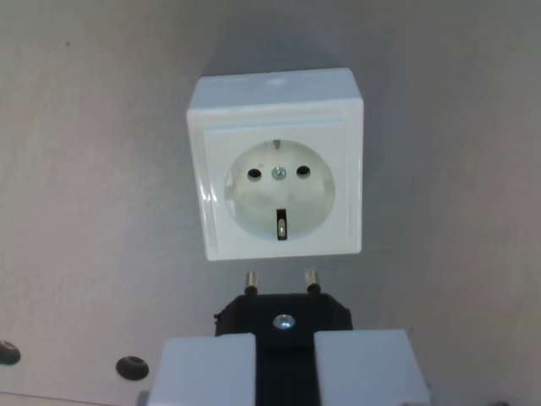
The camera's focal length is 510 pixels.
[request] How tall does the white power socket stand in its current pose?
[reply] 0.052 m
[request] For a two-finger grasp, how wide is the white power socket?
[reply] 0.060 m
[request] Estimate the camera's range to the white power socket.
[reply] 0.196 m
